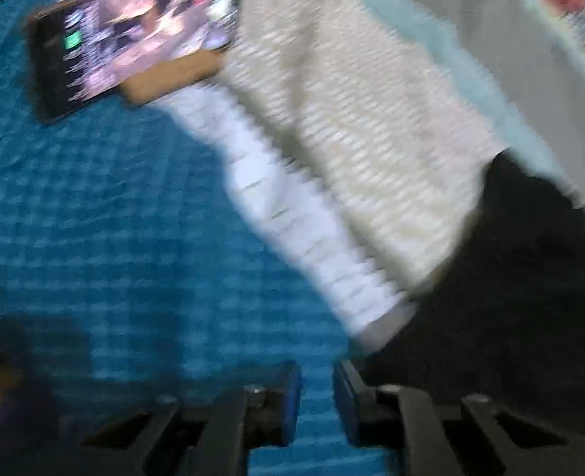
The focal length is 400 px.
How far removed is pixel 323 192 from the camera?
0.790 ft

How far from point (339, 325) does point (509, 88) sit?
0.46 metres

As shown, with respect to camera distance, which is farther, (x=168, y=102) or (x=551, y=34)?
(x=551, y=34)

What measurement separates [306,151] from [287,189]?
0.03 metres

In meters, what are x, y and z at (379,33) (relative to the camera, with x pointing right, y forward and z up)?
(0.092, 0.393, 0.230)

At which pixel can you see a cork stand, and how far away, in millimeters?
(170,80), 245 millimeters

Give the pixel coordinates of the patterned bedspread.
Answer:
[101,231]

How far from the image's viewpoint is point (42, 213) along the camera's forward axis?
0.18 m

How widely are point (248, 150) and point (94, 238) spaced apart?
0.351ft

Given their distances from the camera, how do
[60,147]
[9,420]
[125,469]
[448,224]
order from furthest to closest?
[448,224] → [60,147] → [9,420] → [125,469]

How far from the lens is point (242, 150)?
238mm

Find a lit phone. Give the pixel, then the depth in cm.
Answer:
(138, 33), 21.4 cm

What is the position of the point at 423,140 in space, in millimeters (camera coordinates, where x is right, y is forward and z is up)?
(112, 325, 87)

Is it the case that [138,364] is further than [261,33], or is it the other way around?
[261,33]

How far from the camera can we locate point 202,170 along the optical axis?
0.21 meters

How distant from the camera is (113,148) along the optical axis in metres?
0.21

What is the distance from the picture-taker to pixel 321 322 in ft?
0.68

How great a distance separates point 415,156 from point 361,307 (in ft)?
0.50

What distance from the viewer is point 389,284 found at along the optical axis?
0.24 meters

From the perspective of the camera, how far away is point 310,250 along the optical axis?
0.22 m
